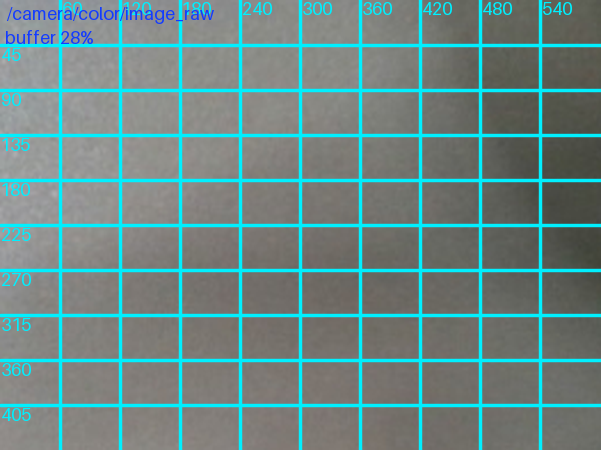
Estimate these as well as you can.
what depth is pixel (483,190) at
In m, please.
0.145
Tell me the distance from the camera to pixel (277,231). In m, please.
0.143
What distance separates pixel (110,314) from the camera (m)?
0.141
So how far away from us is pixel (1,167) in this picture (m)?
0.139
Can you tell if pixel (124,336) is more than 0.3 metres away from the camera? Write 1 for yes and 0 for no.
0
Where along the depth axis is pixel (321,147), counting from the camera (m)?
0.144
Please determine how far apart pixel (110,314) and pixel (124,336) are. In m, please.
0.004
